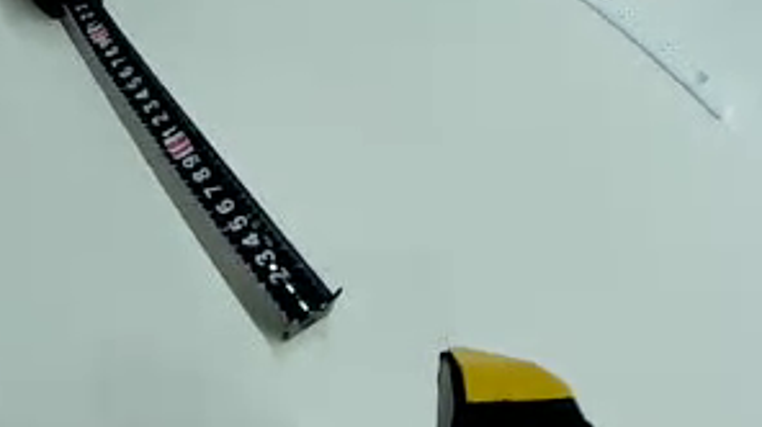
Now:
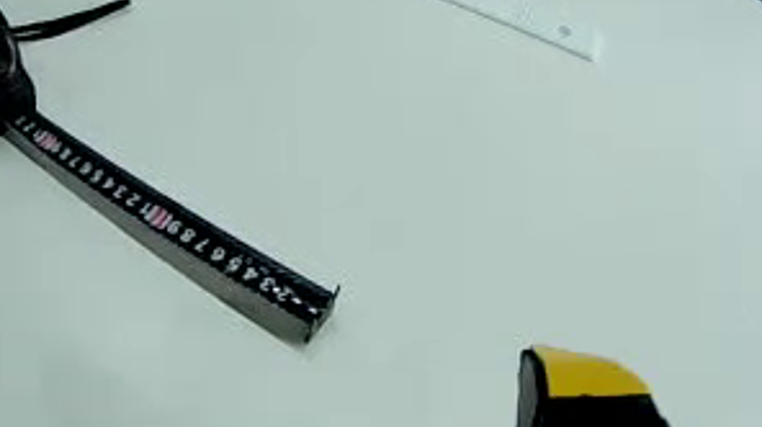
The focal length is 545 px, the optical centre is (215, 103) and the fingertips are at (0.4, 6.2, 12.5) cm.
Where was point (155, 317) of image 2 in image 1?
[147, 256]
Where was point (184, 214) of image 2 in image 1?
[205, 150]
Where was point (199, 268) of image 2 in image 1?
[198, 217]
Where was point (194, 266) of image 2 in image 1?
[194, 212]
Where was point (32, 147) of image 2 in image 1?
[81, 38]
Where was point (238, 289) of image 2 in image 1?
[230, 254]
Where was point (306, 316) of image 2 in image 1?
[292, 312]
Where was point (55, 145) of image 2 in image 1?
[105, 40]
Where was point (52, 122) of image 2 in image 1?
[110, 16]
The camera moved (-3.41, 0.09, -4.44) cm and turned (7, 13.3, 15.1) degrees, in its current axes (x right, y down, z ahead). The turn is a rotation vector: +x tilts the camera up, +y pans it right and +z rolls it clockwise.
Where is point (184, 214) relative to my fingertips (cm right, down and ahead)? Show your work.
Match in image 1: (205, 150)
Lens distortion: small
With the camera's turn undone = (205, 150) rotated by (-7, -13.3, -15.1) degrees = (98, 238)
Disparity in x = 98 - 184 = -86 px
Pixels from centre = 98 - 215 = -117 px
Depth = (focal length × move right - pixels from centre × move ahead) / disparity = (545 × (-3.41) - (-117) × (-4.44)) / (-86) = (-1858.45 - 519.48) / (-86) = -2377.93 / (-86) = 27.7 cm
Right of the camera ≈ -1.6 cm
Down from the camera ≈ 5.8 cm
From the fingertips = (right, down, depth) - fingertips = (-1.6, 5.8, 27.7) - (0.4, 6.2, 12.5) = (-2.0, -0.4, 15.2) cm
Is that point where the fingertips would close? no
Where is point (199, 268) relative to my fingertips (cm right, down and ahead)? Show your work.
Match in image 1: (198, 217)
Lens distortion: small
With the camera's turn undone = (198, 217) rotated by (-7, -13.3, -15.1) degrees = (109, 310)
Disparity in x = 109 - 199 = -90 px
Pixels from centre = 109 - 215 = -106 px
Depth = (focal length × move right - pixels from centre × move ahead) / disparity = (545 × (-3.41) - (-106) × (-4.44)) / (-90) = (-1858.45 - 470.64) / (-90) = -2329.09 / (-90) = 25.9 cm
Right of the camera ≈ -0.8 cm
Down from the camera ≈ 8.1 cm
From the fingertips = (right, down, depth) - fingertips = (-0.8, 8.1, 25.9) - (0.4, 6.2, 12.5) = (-1.2, 1.9, 13.4) cm
Is that point where the fingertips would close? no
